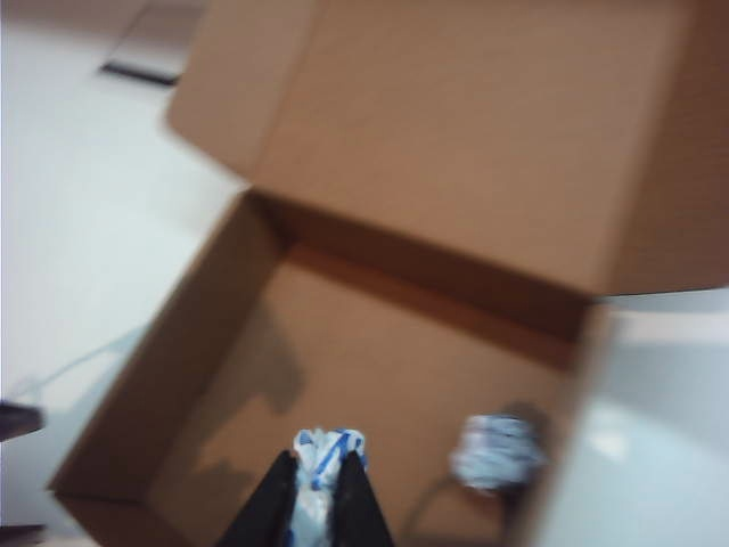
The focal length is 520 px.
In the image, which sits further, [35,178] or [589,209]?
[35,178]

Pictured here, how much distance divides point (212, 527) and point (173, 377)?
0.08 m

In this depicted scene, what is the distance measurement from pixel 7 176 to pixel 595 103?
0.55 metres

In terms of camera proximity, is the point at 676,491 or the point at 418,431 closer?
the point at 676,491

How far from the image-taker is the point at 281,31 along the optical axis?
12.21 inches

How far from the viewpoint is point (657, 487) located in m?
0.22

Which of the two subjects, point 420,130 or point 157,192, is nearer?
point 420,130

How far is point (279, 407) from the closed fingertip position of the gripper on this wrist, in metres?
0.21

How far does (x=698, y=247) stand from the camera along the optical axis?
167 millimetres

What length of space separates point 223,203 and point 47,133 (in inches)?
10.76

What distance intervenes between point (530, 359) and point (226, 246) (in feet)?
0.60

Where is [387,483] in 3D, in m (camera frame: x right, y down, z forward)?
(0.008, 0.106, 0.259)

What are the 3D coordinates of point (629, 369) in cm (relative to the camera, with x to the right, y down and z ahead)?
(12.1, 4.6, 24.4)

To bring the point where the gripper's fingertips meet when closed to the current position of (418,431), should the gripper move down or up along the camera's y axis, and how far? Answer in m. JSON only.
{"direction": "down", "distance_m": 0.044}

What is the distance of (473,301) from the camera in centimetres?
27.7

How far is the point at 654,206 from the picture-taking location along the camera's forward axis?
0.19 m

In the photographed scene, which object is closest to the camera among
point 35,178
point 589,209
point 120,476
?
point 589,209

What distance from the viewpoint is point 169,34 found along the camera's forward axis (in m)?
0.53

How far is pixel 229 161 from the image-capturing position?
0.30 meters

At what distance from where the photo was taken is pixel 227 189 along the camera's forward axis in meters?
0.40

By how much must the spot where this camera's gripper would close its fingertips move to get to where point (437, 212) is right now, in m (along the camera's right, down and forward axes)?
(0.041, -0.065, 0.148)

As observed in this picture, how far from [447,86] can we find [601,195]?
3.75 inches

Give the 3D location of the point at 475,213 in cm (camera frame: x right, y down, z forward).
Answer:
(4.8, -2.6, 23.5)

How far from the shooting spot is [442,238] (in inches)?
9.42

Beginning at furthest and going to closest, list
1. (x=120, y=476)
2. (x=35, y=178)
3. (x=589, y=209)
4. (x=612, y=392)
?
(x=35, y=178)
(x=120, y=476)
(x=612, y=392)
(x=589, y=209)

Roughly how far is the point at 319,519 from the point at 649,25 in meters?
0.23

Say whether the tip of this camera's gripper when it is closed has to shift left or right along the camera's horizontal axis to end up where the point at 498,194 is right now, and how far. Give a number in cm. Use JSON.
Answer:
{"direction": "right", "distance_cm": 6.6}
